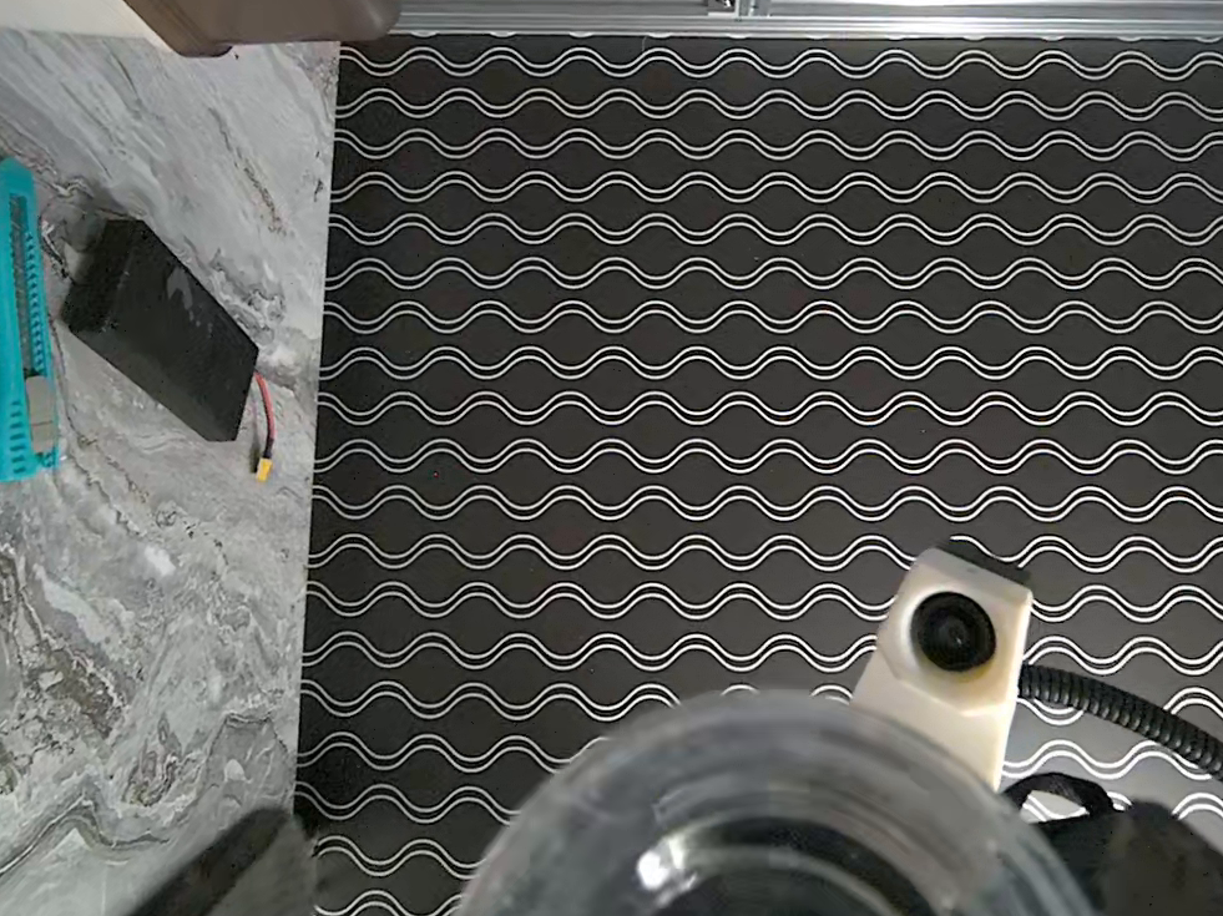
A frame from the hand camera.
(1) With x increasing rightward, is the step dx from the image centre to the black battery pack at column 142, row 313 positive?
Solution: No
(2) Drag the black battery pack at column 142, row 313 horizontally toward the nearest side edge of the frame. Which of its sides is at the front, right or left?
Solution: Left
